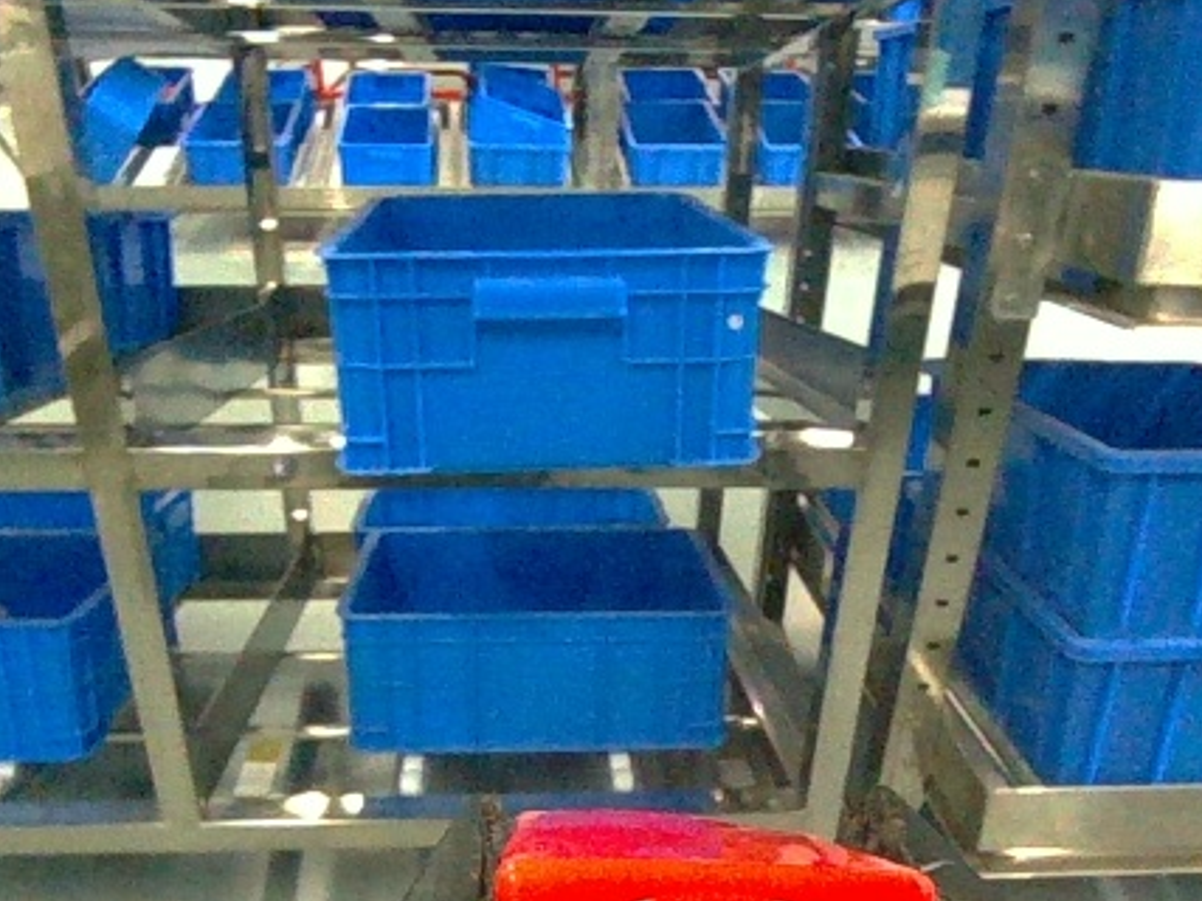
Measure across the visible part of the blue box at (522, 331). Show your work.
True size ≈ 30.4 cm
Edges: (335, 336), (755, 326)
Apparent size = √((755 - 335)² + (336 - 326)²) = 420 px
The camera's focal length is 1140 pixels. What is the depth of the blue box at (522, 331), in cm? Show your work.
Depth = focal length · true size / apparent size = 1140 · 30.4 / 420 = 82.5 cm
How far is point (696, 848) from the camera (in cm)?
8.0
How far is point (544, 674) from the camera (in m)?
1.228
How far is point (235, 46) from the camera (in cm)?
134.0
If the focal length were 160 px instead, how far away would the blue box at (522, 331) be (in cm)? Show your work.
Depth = focal length · true size / apparent size = 160 · 30.4 / 420 = 11.6 cm
